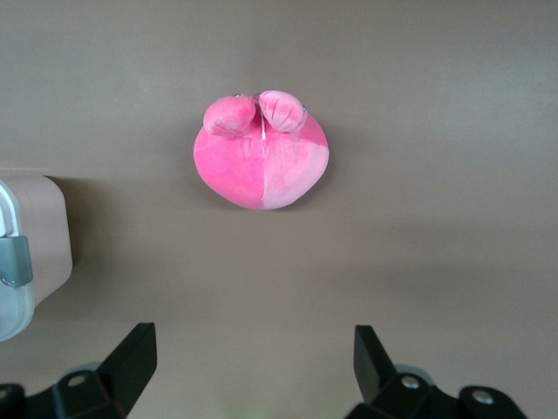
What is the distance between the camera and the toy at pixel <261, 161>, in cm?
40.7 centimetres

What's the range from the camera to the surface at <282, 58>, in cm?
51.2 centimetres

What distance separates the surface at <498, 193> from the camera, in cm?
54.9 centimetres

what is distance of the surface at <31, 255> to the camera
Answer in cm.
45.1 centimetres

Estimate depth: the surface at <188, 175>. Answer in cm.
55.2 centimetres

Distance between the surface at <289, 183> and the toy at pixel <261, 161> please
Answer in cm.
5.2 centimetres

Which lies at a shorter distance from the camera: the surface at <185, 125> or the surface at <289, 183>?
The surface at <289, 183>

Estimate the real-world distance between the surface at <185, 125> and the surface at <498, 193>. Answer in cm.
52.0 centimetres

